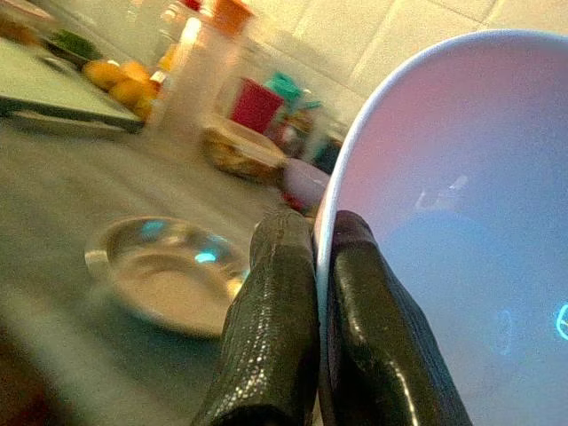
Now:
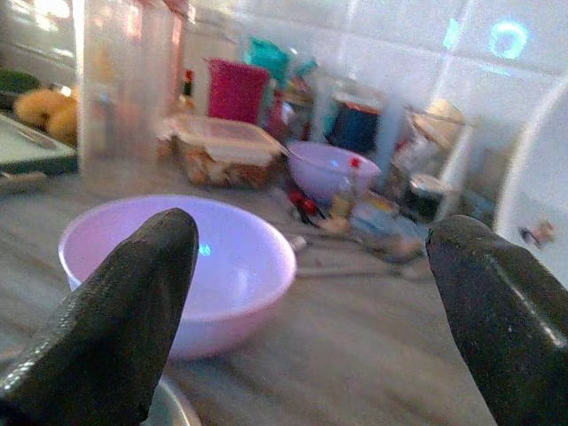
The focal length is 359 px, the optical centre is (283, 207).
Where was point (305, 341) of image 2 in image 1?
hidden
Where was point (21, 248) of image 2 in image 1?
[120, 173]
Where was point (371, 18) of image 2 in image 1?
[368, 84]
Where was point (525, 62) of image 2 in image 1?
hidden
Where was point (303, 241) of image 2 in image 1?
hidden
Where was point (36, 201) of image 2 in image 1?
[117, 146]
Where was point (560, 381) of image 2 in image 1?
on the gripper
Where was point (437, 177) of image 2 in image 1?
hidden
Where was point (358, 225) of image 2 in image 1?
hidden
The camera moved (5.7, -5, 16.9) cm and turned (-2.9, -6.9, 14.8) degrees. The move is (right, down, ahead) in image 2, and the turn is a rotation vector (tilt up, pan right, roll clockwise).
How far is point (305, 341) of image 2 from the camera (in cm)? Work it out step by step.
Same point in image 1: hidden, so can't triangulate
Estimated depth: about 25.7 cm
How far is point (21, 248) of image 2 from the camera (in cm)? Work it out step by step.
Same point in image 1: (120, 173)
Lens distortion: small
Corrected for the turn = (120, 173) rotated by (2.9, 6.9, -14.8) degrees = (164, 192)
Parallax in x = 164 - 21 = 143 px
Pixels from centre = 164 - 283 = -119 px
Depth = (focal length * move right - pixels from centre * move ahead) / parallax = (359 * 5.7 - (-119) * 16.9) / 143 = (2046.3 - (-2011.1)) / 143 = 4057.4 / 143 = 28.4 cm
